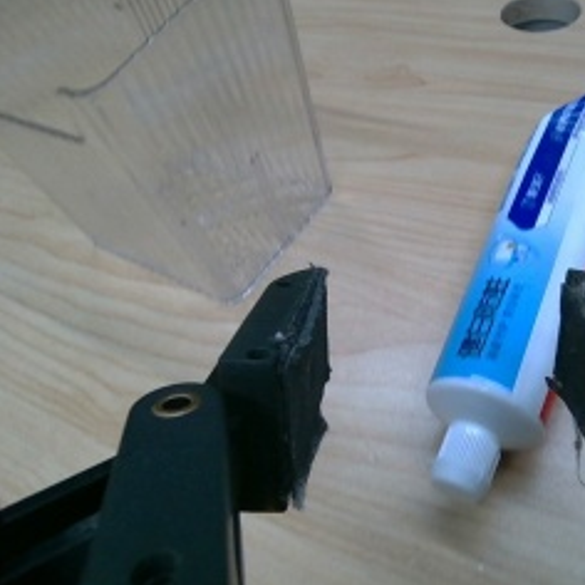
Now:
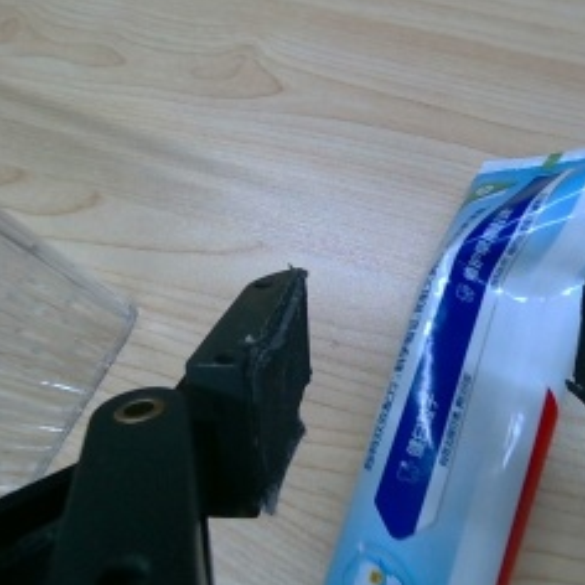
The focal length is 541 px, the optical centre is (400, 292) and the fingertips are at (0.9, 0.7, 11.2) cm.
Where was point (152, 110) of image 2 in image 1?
[340, 96]
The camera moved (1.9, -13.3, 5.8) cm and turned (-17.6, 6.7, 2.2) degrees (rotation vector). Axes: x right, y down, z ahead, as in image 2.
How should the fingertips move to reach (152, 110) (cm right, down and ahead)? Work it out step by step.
Match in image 1: (340, 96)
Lens distortion: small
With the camera's turn undone = (340, 96) rotated by (17.6, -6.7, -2.2) degrees = (244, -127)
Shift in y = -127 − 110 = -237 px
Pixels from centre = -127 − 292 = -419 px
Depth = (focal length × move down − pixels from centre × move ahead) ÷ shift = (541 × (-13.3) − (-419) × 5.8) ÷ (-237) = (-7195.3 − (-2430.2)) ÷ (-237) = -4765.1 ÷ (-237) = 20.1 cm
Right of the camera = (x − centre x) × depth ÷ focal length = (152 − 400) × 20.1 ÷ 541 = -9.2 cm
Down from the camera = (y − centre y) × depth ÷ focal length = (110 − 292) × 20.1 ÷ 541 = -6.8 cm
Offset = (right, down, depth) − fingertips = (-9.2, -6.8, 20.1) − (0.9, 0.7, 11.2) = (-10.1, -7.5, 8.9) cm
Between the fingers? no
